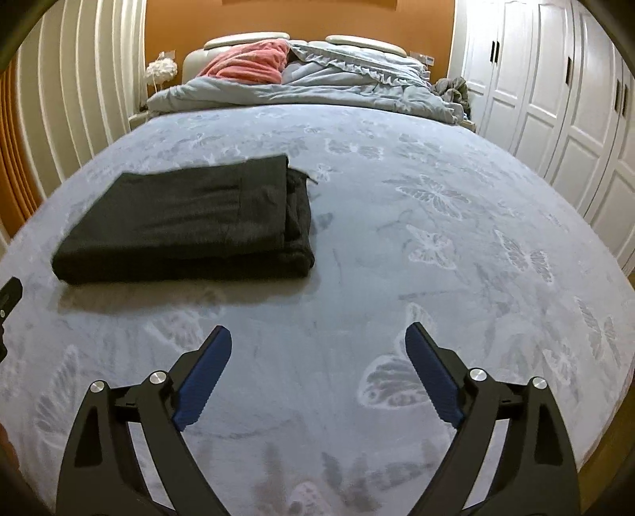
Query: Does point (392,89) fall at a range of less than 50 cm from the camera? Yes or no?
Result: no
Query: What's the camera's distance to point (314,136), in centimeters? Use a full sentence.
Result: Point (314,136) lies at roughly 50.9 cm from the camera.
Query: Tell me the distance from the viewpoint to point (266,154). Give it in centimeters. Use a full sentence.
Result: The z-distance from the camera to point (266,154) is 41.5 cm.
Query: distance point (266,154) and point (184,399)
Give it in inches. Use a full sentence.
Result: Taking depth into account, point (266,154) and point (184,399) are 16.8 in apart.
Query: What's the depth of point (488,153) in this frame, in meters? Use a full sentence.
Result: From where the picture was taken, point (488,153) is about 0.657 m away.
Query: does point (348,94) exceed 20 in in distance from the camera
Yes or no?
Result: yes
